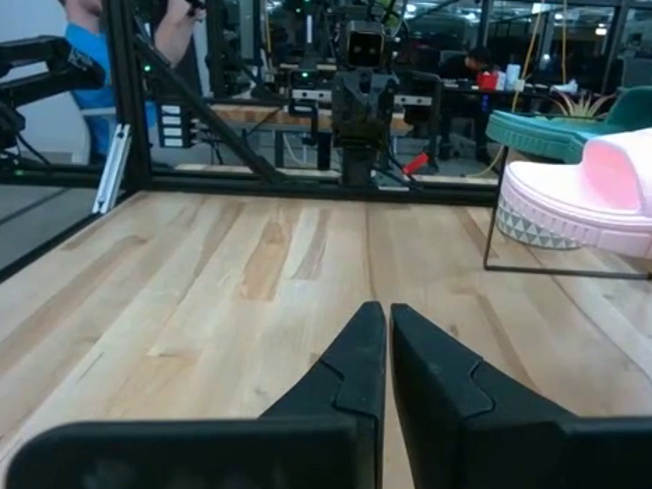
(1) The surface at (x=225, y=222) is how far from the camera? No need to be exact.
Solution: Approx. 641 mm
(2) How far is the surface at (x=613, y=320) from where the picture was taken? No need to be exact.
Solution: Approx. 427 mm
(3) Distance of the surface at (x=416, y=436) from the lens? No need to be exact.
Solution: Approx. 84 mm
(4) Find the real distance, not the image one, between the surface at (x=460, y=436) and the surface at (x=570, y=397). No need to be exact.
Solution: Approx. 326 mm
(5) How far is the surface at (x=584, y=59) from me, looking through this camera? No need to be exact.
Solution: Approx. 4090 mm
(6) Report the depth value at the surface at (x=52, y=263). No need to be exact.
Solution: Approx. 513 mm
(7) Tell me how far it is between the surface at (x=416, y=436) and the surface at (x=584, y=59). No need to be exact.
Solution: Approx. 4999 mm
